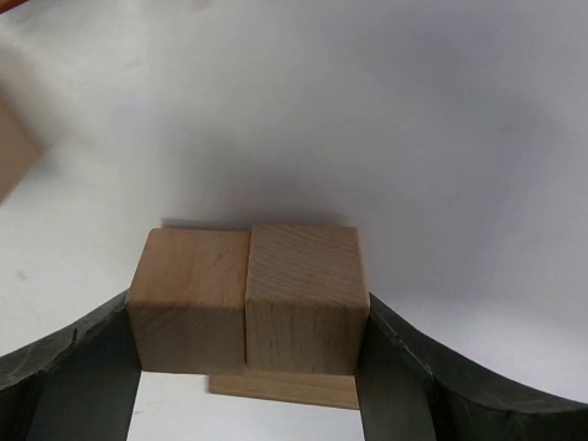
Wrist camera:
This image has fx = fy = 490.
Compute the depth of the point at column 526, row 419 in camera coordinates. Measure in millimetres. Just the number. 48
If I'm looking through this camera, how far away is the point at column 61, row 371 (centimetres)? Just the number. 8.3
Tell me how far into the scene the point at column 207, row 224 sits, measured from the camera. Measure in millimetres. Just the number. 142
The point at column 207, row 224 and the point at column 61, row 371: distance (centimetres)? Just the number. 6.6
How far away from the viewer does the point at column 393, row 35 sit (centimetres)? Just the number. 10.8
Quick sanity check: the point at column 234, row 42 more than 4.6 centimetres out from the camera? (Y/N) Y
